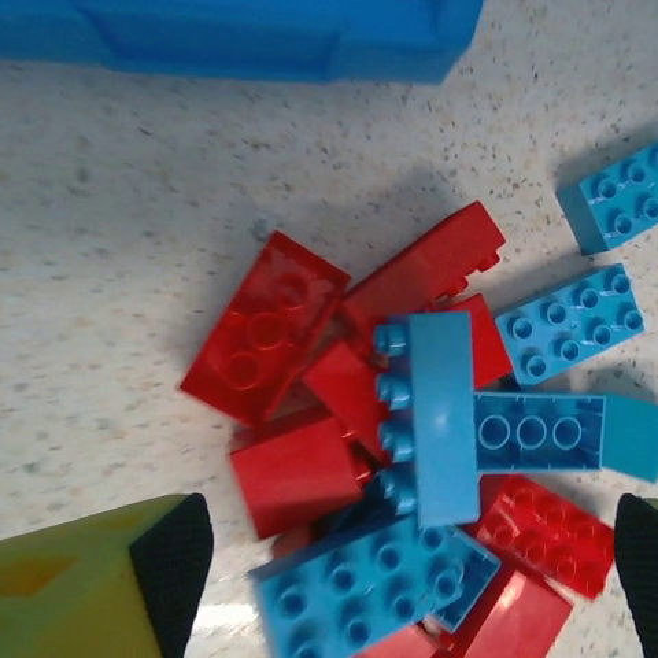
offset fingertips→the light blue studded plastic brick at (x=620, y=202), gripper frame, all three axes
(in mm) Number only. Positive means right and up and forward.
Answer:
(+86, +18, +158)
